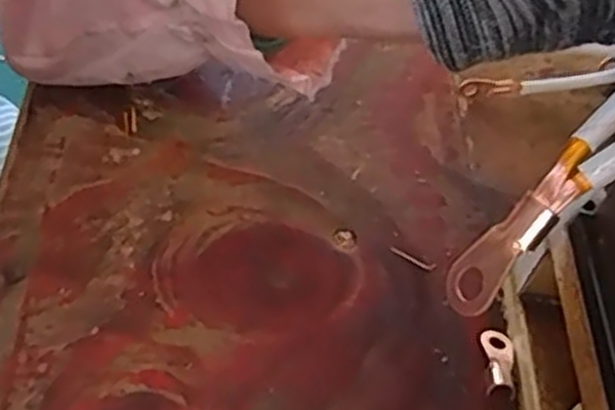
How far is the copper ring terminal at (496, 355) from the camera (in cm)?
27.6
